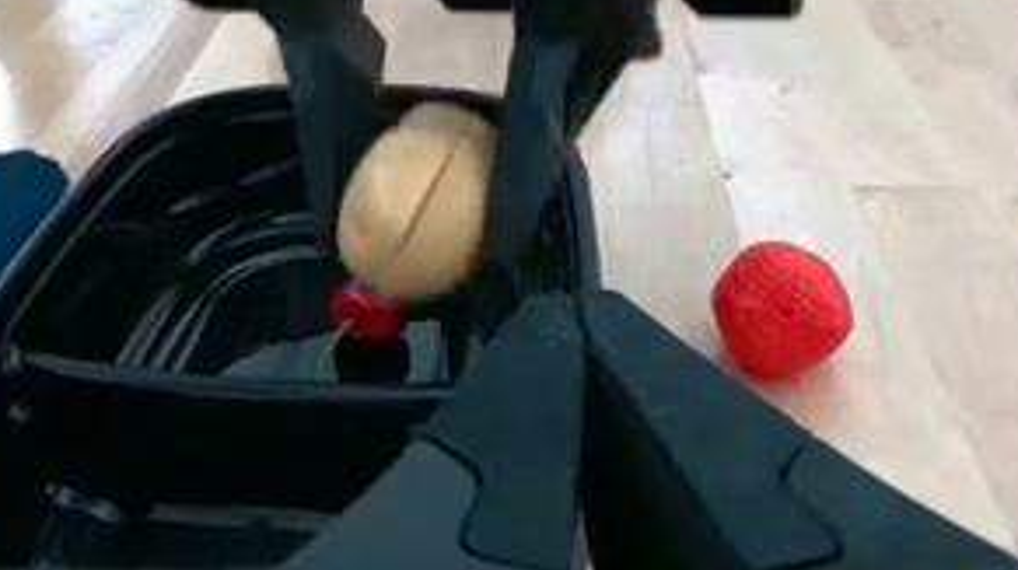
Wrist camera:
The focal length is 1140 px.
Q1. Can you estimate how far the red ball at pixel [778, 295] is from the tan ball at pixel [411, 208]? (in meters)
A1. Roughly 0.118 meters.

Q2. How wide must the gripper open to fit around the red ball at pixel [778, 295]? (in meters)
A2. roughly 0.038 meters

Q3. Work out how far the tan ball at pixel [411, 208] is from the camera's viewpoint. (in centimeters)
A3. 27.0 centimeters from the camera.

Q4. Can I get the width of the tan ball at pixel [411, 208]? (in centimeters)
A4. The tan ball at pixel [411, 208]: about 3.4 centimeters.

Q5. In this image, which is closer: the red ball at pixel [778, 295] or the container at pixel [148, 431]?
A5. That would be the container.

